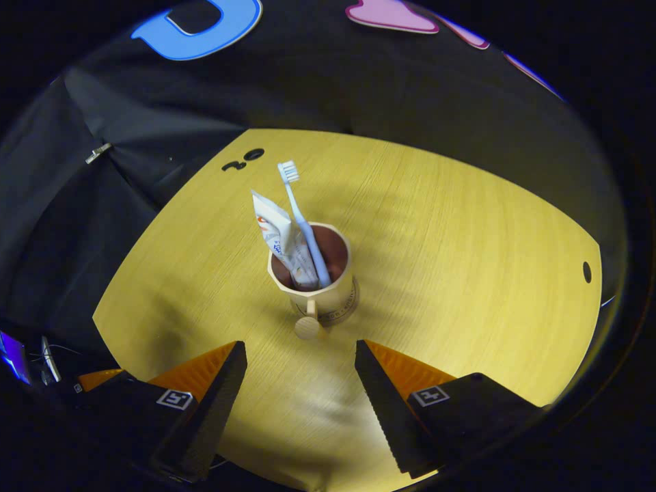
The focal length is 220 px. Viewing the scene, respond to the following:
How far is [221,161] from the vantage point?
497 millimetres

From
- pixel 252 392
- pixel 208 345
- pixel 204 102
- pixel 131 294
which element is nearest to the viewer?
pixel 252 392

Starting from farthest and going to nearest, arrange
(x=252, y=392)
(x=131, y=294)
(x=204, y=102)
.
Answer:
(x=204, y=102) → (x=131, y=294) → (x=252, y=392)

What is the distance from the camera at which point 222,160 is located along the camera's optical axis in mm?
500

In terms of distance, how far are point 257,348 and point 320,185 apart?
321 mm

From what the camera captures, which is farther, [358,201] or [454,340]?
[358,201]

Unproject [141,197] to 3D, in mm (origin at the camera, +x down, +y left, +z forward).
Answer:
(-231, 722, 609)

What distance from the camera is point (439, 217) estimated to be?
12.70 inches

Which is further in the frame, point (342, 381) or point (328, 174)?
point (328, 174)

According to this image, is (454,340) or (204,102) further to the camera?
(204,102)

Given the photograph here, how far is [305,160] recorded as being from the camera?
43.0 cm

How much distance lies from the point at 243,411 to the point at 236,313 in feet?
0.562

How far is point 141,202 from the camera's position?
619 mm

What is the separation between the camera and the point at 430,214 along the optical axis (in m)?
0.327

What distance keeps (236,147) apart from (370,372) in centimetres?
64.1

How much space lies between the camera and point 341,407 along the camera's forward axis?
0.204 metres

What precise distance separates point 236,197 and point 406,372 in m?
0.430

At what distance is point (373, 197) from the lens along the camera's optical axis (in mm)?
358

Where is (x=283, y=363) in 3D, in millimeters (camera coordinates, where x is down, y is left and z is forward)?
(172, 52, 242)

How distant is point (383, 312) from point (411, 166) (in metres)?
0.312

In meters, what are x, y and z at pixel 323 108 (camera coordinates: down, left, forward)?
(-0.322, -0.003, 0.370)

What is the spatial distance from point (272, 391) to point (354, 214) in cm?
32.0

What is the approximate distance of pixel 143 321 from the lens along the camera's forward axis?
0.290 m
